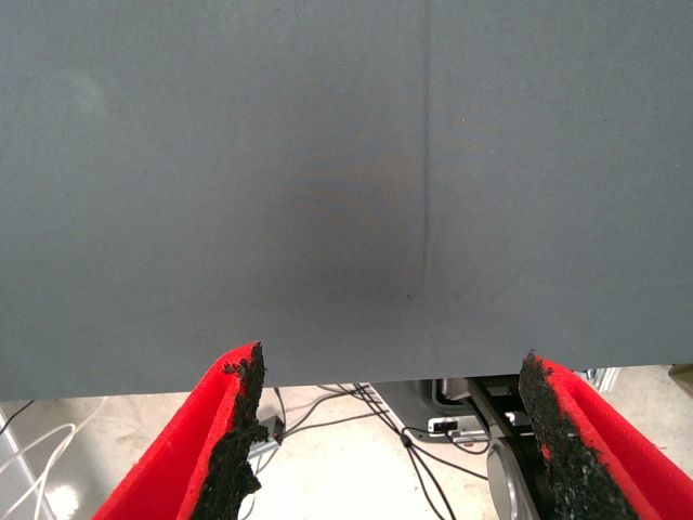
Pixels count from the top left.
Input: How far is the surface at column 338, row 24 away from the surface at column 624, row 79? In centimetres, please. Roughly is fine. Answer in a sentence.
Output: That's roughly 15 centimetres.
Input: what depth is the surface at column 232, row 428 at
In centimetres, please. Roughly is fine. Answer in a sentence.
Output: I'd estimate 7 centimetres.
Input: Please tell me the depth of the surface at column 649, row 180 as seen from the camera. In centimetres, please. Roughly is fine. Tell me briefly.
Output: Somewhere near 24 centimetres.
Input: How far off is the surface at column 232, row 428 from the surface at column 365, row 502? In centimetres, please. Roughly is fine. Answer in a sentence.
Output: I get 175 centimetres.
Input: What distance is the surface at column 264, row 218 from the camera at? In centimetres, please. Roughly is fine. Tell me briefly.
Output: Depth: 24 centimetres.
